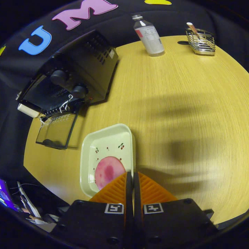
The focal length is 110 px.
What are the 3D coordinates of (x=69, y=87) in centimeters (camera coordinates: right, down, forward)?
(-13.1, -10.1, 23.6)

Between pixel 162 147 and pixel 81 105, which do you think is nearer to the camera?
pixel 162 147

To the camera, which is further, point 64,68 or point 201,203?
point 64,68

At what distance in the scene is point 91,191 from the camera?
0.18 m

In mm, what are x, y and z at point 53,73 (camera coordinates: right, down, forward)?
(-150, -124, 178)

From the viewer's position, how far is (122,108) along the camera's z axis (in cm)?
27.5

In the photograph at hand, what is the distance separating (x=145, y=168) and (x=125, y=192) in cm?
10.8

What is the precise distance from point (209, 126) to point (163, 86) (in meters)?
0.15

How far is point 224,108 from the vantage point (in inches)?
6.34

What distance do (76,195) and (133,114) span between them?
28.7cm

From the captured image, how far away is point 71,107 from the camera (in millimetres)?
293

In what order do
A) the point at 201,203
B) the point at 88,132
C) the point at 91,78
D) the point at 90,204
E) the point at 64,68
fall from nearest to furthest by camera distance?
the point at 90,204
the point at 201,203
the point at 64,68
the point at 91,78
the point at 88,132

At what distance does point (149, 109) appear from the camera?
0.24 metres

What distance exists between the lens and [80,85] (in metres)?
0.23

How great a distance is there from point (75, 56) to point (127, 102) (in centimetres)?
17.9

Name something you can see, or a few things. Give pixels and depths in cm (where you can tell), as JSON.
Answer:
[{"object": "black toaster oven", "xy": [80, 74], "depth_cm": 20.5}, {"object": "pale rectangular tray", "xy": [106, 138], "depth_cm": 22.4}, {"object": "clear bottle", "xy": [149, 36]}, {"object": "wire basket", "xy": [201, 42]}, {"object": "wooden table", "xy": [201, 121], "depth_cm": 17.8}]

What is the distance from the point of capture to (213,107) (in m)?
0.17

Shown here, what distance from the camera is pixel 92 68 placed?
0.23 meters
